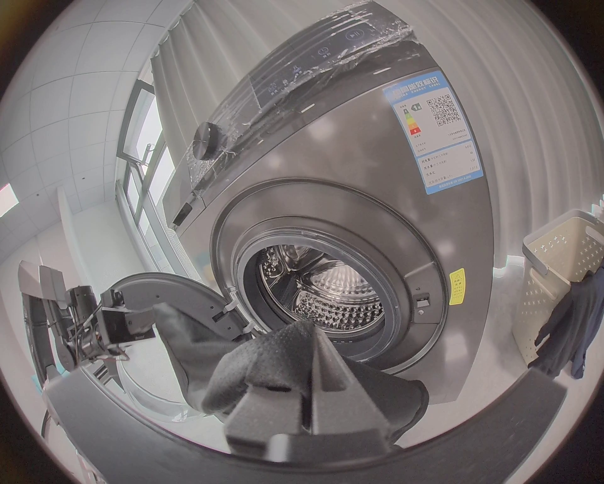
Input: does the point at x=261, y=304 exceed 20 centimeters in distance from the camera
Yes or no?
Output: Yes.
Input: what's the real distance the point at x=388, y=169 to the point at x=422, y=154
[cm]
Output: Best guess: 3.6 centimeters.
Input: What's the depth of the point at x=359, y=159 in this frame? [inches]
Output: 5.6 inches from the camera.
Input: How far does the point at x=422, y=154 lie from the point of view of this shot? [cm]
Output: The depth is 11.7 centimeters.
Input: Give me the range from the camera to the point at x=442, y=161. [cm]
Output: 11.1 centimeters, roughly.
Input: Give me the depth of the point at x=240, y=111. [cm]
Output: Approximately 16.3 centimeters.
